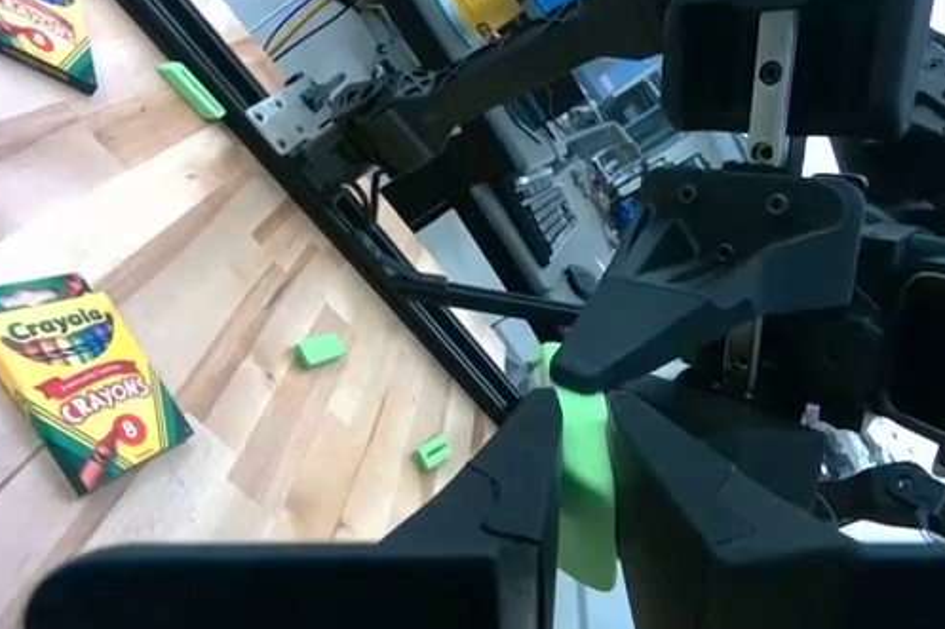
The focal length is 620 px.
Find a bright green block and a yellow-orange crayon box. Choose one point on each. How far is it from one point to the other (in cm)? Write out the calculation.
Bright green block: at (588, 485), depth: about 9.4 cm
Yellow-orange crayon box: at (59, 350), depth: about 31.2 cm
Offset across the image: about 24.8 cm
Depth offset = 31.2 - 9.4 = 21.8 cm
Straight-line distance = sqrt(offset across the image^2 + depth offset^2) = sqrt(24.8^2 + 21.8^2) = 33.0 cm
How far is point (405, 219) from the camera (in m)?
1.022
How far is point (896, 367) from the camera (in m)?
0.174
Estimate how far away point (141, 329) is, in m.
0.374
